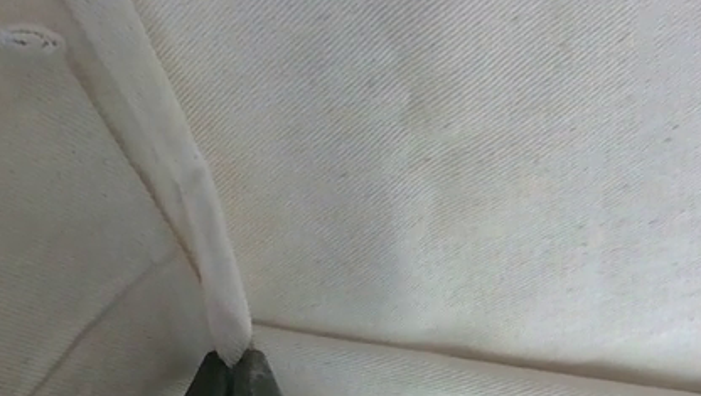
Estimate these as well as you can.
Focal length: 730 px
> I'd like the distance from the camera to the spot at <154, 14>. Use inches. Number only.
4.3
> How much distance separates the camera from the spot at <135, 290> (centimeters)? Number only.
13.3
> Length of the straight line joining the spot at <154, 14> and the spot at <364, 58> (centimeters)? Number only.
3.3
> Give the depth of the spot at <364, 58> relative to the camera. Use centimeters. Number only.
11.7
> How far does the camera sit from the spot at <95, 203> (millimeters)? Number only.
124
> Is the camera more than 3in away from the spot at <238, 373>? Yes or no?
yes
